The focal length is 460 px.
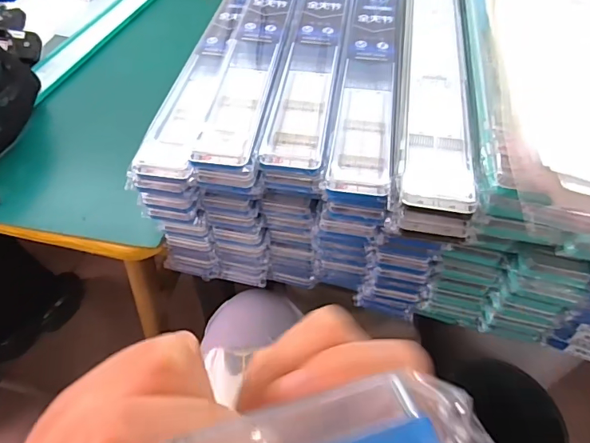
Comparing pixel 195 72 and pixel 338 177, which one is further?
pixel 195 72

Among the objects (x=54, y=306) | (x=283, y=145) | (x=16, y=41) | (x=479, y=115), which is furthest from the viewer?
(x=54, y=306)

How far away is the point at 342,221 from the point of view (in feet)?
1.415

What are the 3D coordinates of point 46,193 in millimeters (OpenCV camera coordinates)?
(-385, -47, 699)

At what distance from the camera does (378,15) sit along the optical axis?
1.741 feet

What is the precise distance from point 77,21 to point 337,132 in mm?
655

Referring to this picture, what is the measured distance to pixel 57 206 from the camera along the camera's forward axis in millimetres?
715

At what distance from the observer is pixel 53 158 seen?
2.296ft

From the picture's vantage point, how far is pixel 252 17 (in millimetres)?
521

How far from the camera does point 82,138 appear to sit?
2.392ft

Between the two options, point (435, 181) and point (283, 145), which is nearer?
point (435, 181)

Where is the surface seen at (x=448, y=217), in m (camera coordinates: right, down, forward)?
(0.118, -0.005, 0.358)

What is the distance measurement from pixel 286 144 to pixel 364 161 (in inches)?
2.86

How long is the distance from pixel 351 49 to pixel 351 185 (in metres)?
0.187

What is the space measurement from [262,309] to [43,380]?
32.89 inches

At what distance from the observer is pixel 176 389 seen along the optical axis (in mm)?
112

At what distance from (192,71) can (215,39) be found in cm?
5.6

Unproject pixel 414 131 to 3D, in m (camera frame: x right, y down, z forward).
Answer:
(0.106, -0.082, 0.402)

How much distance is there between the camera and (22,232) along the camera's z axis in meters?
0.523

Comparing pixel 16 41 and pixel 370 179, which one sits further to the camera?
pixel 16 41

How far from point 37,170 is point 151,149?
36.6 cm

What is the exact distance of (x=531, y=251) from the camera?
0.399m

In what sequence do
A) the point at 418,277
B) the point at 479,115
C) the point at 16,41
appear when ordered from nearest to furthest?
the point at 479,115 < the point at 418,277 < the point at 16,41
